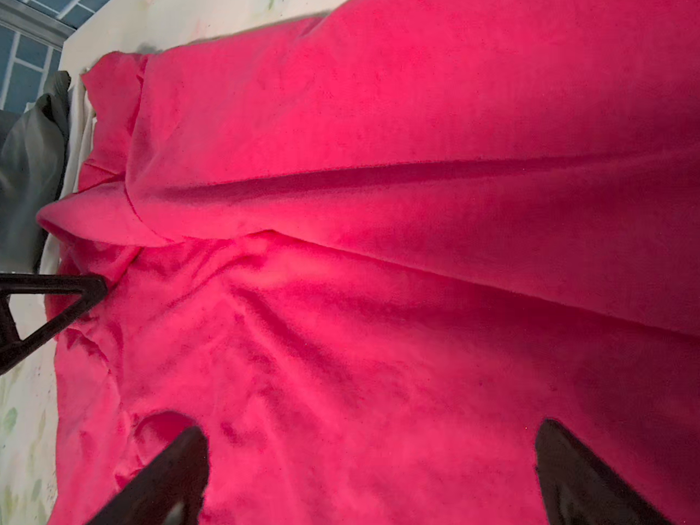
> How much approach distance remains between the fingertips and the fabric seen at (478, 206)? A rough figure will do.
That'd be 2 in.
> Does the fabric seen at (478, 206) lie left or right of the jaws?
Right for the fabric seen at (478, 206).
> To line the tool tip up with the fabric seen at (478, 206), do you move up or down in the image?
That's a move up.
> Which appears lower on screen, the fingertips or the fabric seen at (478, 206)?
In the image, the fingertips appear lower than the fabric seen at (478, 206).
